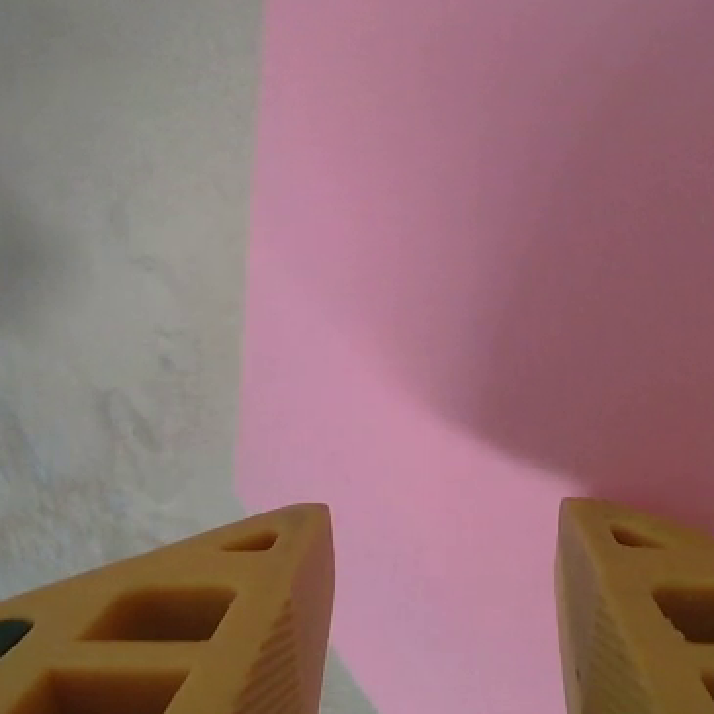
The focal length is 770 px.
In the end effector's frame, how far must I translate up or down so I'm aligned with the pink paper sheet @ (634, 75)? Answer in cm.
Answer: 5.1 up
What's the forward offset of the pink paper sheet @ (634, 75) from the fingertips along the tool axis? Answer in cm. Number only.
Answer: 2.2
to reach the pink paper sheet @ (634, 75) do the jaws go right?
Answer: Yes
